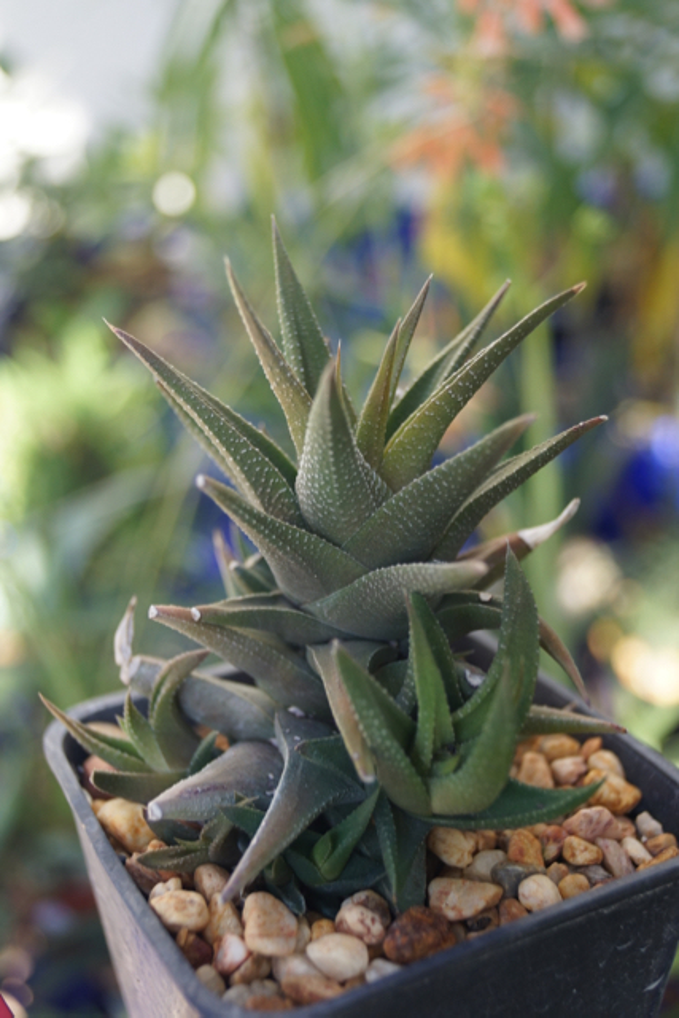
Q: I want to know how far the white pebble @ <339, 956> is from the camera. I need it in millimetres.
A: Roughly 199 millimetres.
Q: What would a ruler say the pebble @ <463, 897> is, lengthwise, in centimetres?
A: About 1.3 centimetres, I think.
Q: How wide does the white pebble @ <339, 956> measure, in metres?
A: Approximately 0.008 metres.
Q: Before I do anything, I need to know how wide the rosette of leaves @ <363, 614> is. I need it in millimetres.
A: The rosette of leaves @ <363, 614>: about 74 millimetres.
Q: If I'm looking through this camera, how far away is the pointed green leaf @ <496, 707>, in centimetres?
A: 18.1 centimetres.
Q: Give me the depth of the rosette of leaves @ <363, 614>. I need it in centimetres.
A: Around 20.7 centimetres.
